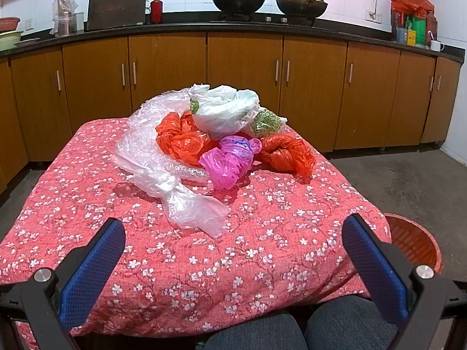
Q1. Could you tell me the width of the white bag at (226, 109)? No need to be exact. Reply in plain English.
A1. The span of the white bag at (226, 109) from edge to edge is 10 cm.

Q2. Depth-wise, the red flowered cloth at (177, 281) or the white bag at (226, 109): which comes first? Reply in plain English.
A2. The nearer to the camera, of the red flowered cloth at (177, 281) and the white bag at (226, 109), is the red flowered cloth.

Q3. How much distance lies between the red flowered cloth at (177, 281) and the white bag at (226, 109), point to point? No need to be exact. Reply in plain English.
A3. The distance from the red flowered cloth at (177, 281) to the white bag at (226, 109) is 26 cm.

